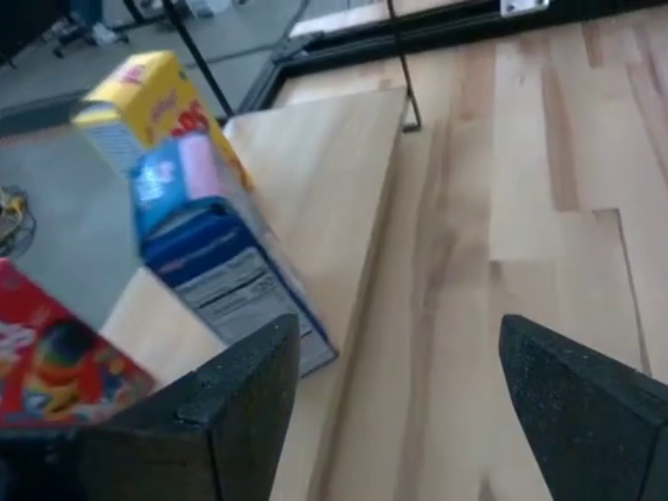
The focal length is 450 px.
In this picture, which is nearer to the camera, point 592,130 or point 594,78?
point 592,130

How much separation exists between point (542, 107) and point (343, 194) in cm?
21.0

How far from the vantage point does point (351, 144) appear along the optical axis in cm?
38.4

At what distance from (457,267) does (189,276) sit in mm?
201

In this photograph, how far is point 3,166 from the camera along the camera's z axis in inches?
122.98

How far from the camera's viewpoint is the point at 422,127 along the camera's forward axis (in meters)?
0.441

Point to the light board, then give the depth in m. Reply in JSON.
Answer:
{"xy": [344, 183], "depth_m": 0.353}

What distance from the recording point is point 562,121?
379 millimetres

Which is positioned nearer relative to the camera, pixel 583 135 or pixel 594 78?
pixel 583 135

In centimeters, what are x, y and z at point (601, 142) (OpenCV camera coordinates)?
(21.5, -8.6, 34.7)

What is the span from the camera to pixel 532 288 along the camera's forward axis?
0.287m

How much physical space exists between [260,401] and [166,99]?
27.8 cm

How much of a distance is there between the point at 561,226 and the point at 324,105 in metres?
0.246

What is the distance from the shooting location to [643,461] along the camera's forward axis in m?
0.057

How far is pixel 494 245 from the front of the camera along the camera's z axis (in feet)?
1.048

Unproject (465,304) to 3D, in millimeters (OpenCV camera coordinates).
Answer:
(88, 36, 297)

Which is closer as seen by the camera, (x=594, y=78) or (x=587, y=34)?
(x=594, y=78)

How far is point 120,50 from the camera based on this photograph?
3883 millimetres
